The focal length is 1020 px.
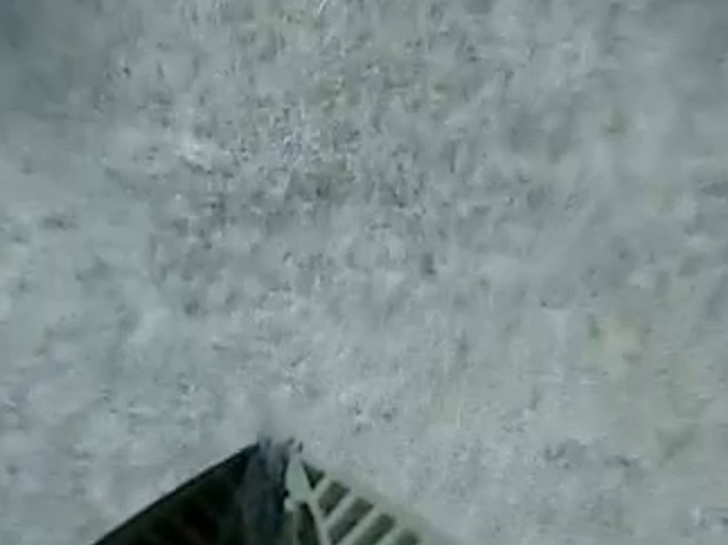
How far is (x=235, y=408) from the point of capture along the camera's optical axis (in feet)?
0.61

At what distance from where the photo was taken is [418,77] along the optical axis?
16.9cm

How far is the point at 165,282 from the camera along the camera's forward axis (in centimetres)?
18.0

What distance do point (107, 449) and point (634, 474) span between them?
9.9 cm

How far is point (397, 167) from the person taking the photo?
0.17 meters

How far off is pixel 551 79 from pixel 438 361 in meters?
0.05

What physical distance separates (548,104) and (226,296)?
64mm

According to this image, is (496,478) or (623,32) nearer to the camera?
(623,32)

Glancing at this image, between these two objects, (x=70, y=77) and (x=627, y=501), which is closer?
(x=70, y=77)

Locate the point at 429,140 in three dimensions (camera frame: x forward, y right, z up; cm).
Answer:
(17.2, 1.1, 2.2)

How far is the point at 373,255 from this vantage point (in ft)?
0.59

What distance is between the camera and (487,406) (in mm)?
188

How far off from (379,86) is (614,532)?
9.6 centimetres

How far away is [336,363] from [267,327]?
1.4cm

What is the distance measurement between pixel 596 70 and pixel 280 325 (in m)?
0.07

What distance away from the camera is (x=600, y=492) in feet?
0.64

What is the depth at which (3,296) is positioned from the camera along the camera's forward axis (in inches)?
7.10

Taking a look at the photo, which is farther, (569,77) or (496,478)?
(496,478)

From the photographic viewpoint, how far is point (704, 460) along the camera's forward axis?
19.2 centimetres

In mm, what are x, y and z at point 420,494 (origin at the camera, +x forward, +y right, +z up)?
(193, 11, -42)

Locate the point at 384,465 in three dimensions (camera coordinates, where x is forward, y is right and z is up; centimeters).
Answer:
(19.1, 0.4, -3.6)
